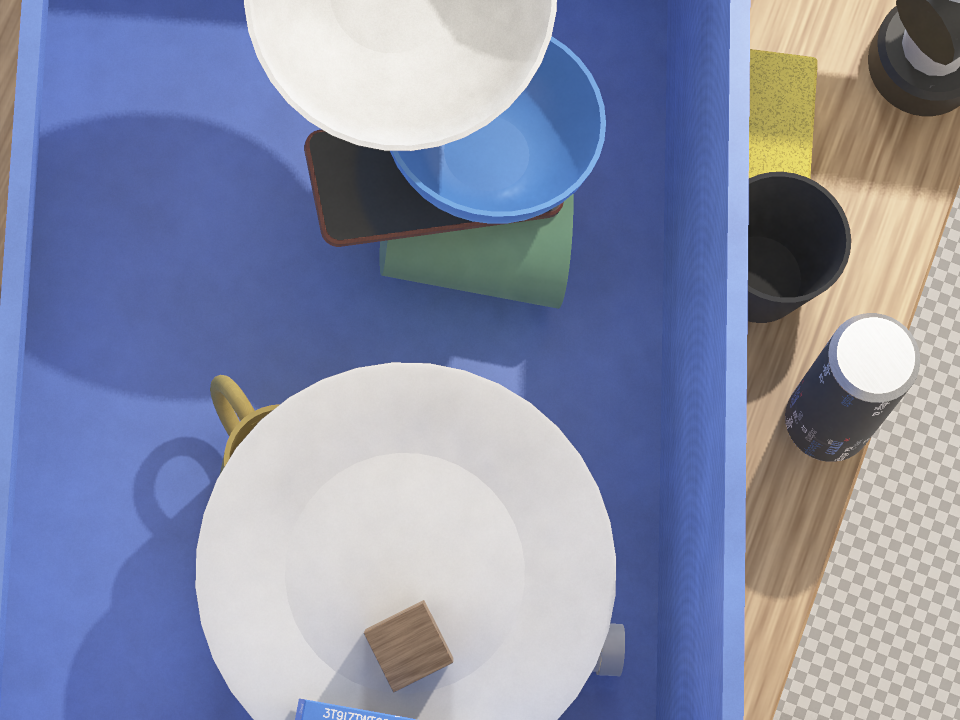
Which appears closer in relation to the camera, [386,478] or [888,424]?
[386,478]

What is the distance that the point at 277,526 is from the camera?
83.21 inches

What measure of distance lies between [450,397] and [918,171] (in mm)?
381

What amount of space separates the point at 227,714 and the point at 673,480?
29.0 cm

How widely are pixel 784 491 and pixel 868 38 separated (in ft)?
0.978

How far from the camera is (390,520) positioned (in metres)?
2.122

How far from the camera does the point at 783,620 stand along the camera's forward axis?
2.236 m

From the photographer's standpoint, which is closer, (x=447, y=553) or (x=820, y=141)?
(x=447, y=553)

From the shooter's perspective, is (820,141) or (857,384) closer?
(857,384)

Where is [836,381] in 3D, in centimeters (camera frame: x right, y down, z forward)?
(20.1, 1.2, 214.7)

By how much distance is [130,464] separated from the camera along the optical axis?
221.4 centimetres

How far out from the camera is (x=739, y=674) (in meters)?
1.995

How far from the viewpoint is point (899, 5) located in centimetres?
225.8

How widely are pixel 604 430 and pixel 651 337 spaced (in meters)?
0.066

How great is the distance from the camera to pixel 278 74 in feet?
6.887

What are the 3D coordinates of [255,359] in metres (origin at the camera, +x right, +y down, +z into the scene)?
(-0.132, 0.000, 2.241)

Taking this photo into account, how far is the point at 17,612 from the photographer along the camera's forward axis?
7.152ft
